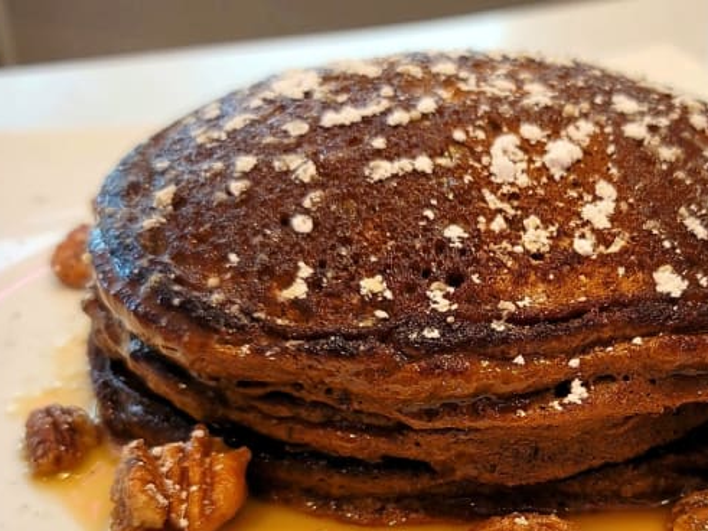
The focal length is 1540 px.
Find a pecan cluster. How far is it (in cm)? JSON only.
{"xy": [173, 491], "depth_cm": 24.8}
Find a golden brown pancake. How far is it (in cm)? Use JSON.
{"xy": [463, 269], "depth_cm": 25.1}
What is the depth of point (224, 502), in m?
0.249
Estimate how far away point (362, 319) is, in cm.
24.6
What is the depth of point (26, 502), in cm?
26.0
